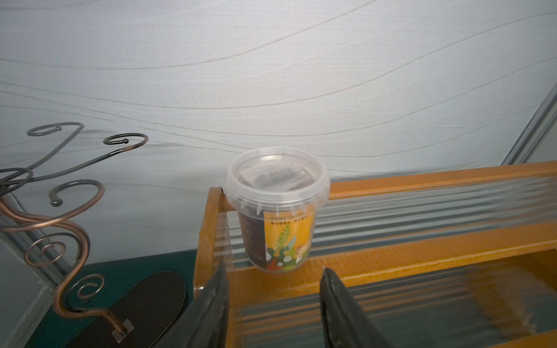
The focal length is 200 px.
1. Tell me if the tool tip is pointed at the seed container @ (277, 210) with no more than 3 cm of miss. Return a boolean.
true
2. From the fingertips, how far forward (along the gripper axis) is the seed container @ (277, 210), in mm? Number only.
27
